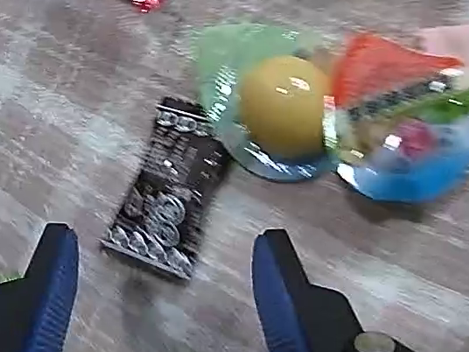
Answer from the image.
Query: Suppose a detector swapped the horizontal pixel positions of the blue-rimmed jelly cup and the black candy packet near (168,189), with x growing rightward. Would the x-value it gives the blue-rimmed jelly cup be too small or too large?
[1] too large
[2] too small
Result: 2
Query: Printing this photo line by line beginning at the top, would the yellow ball candy near (283,98) start printing earlier than the black candy packet near (168,189)?
[1] no
[2] yes
Result: 2
Query: Which direction should a lid resting on the blue-rimmed jelly cup be shifted in the image to cover the yellow ball candy near (283,98) instead, left or right?
[1] left
[2] right
Result: 1
Query: Viewing this photo upside down, on which side of the black candy packet near (168,189) does the yellow ball candy near (283,98) appear: right or left?
[1] right
[2] left
Result: 2
Query: If y grows downward from the top of the photo, does the yellow ball candy near (283,98) have a bigger y than the black candy packet near (168,189)?
[1] yes
[2] no
Result: 2
